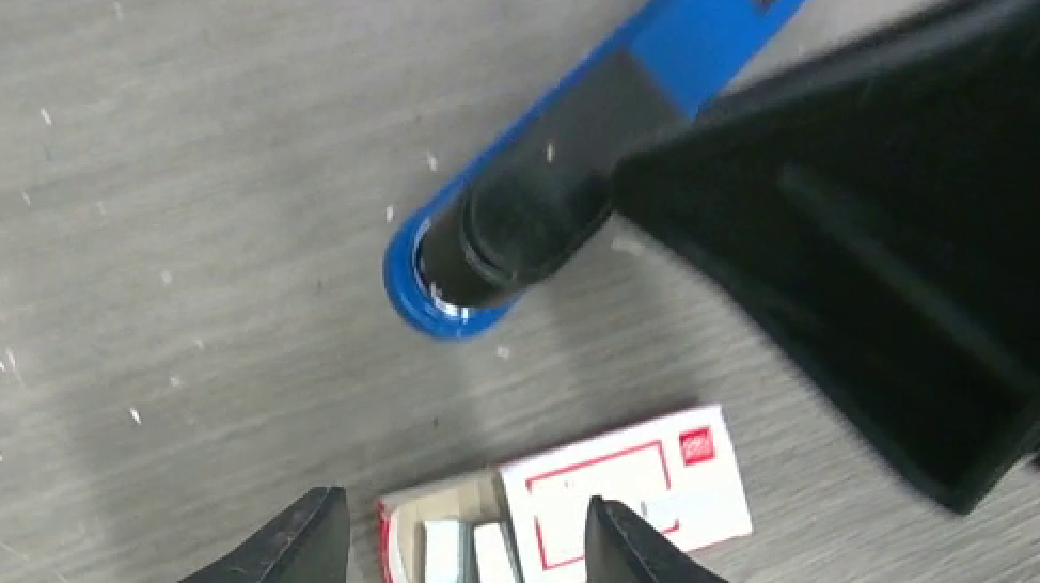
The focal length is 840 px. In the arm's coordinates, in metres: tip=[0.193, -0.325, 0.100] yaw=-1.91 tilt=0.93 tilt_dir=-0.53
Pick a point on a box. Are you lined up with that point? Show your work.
Box: pixel (671, 466)
Where the gripper would land if lowered straight down: (390, 483)
Gap right in the picture ≈ 0.077 m
Gap up in the picture ≈ 0.005 m
Picture right, in the arm's axes = (cos(yaw), sin(yaw)) = (cos(-1.91), sin(-1.91)) = (-0.333, -0.943)
Picture up, in the arm's axes = (-sin(yaw), cos(yaw)) = (0.943, -0.333)
Move = gap right · picture right + gap up · picture up = 0.077 · (-0.333, -0.943) + 0.005 · (0.943, -0.333) = (-0.021, -0.074) m
Goal = tip + move = (0.193, -0.325) + (-0.021, -0.074) = (0.172, -0.399) m
Length of the move = √((-0.021)² + (-0.074)²) = 0.077 m
Lined up (within 0.02 m)? 0.077 ≥ 0.02, so no
